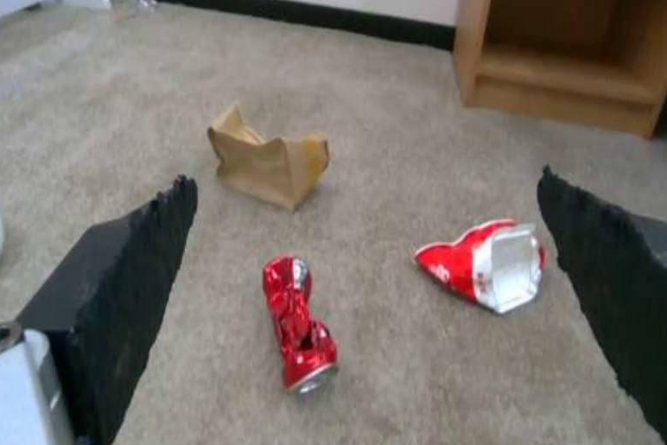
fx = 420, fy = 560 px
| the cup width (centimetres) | 12.7 |
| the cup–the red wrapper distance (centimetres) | 23.5 |
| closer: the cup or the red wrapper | red wrapper |
